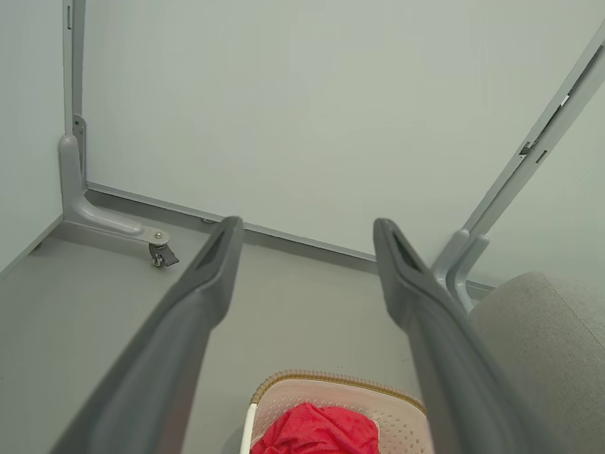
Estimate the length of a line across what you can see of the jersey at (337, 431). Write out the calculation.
True size ≈ 17.1 cm
Opposite edges: (266, 431), (378, 431)
Apparent size = 378 − 266 = 112 px
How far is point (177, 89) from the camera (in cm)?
65.7
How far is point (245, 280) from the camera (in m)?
0.782
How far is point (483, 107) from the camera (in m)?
0.699
